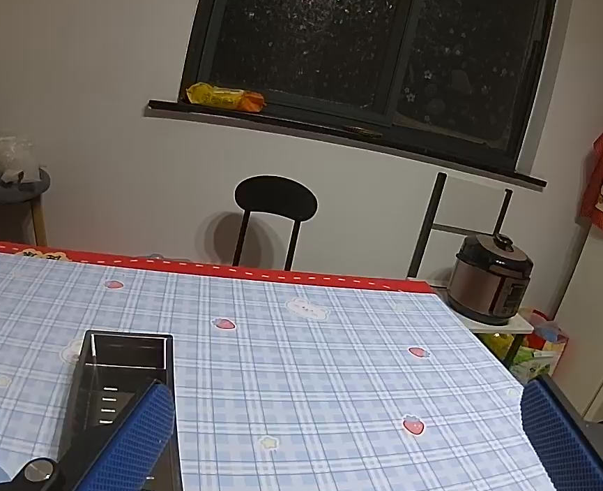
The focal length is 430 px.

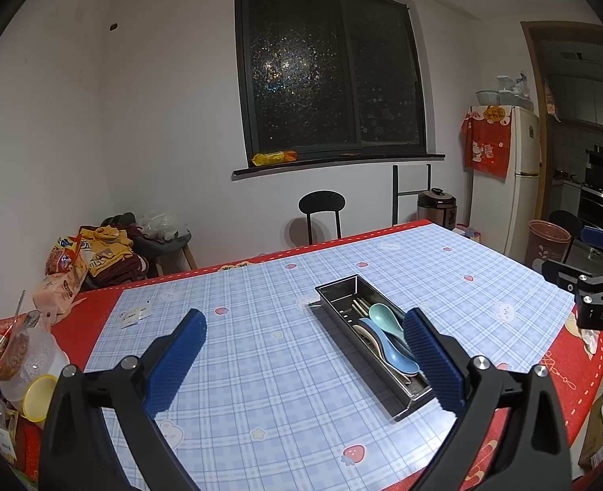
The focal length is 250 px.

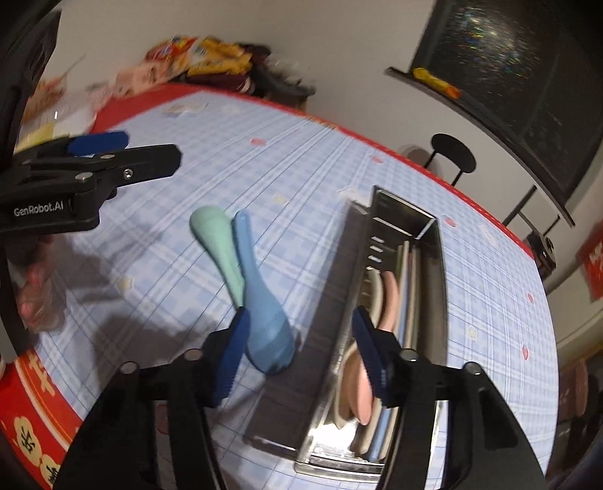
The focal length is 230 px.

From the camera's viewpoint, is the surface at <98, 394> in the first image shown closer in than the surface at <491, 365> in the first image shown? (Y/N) Y
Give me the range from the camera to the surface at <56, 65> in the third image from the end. 112.6 centimeters
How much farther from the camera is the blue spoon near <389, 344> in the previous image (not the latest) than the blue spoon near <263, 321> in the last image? 17.3 centimeters
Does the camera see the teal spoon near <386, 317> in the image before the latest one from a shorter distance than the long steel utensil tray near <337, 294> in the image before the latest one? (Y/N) Y
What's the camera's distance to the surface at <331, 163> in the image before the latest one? 142.7 centimeters
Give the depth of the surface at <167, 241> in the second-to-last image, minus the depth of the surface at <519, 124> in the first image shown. -61.9 centimeters
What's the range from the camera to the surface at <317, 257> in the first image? 156.3 centimeters
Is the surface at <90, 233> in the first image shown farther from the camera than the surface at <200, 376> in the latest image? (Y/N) Y
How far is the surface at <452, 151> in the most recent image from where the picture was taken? 80.9 centimeters
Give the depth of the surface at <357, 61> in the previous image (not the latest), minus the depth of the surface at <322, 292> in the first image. 64.0 centimeters
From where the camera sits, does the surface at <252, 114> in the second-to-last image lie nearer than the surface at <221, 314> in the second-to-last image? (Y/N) N
